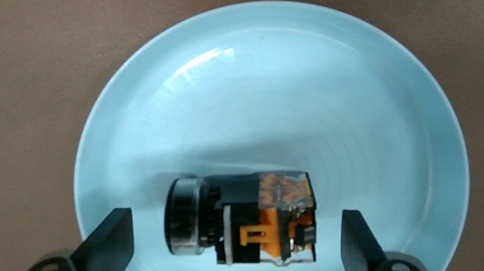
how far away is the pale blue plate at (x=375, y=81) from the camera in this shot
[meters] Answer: 0.167
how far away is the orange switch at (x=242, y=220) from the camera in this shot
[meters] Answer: 0.151
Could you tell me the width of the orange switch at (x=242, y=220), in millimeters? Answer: 40
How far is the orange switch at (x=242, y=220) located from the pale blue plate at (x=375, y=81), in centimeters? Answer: 8.8
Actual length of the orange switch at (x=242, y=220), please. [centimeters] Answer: 6.5
